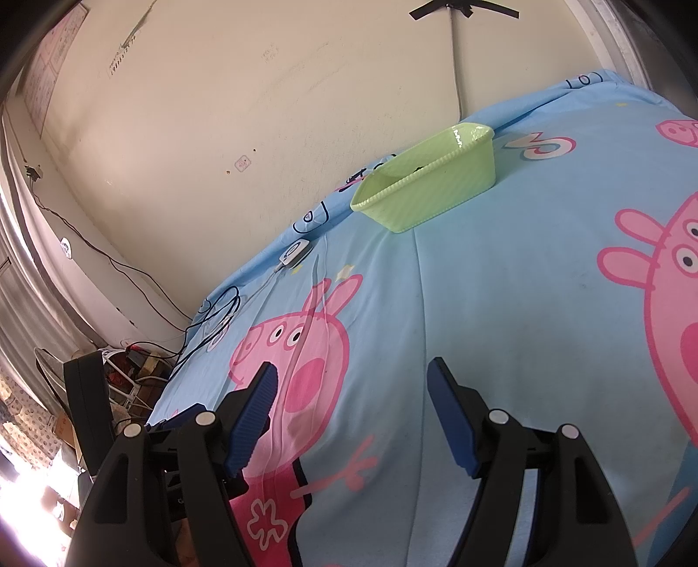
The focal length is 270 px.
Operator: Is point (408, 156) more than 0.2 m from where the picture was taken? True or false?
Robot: True
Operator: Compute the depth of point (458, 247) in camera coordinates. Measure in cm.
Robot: About 19.2 cm from the camera.
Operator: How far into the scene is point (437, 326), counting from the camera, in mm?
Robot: Maybe 153 mm.
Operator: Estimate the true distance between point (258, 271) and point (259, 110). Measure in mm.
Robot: Best guess: 333 mm.
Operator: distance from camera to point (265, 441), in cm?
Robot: Depth: 17.4 cm.
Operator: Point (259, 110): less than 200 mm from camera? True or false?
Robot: False
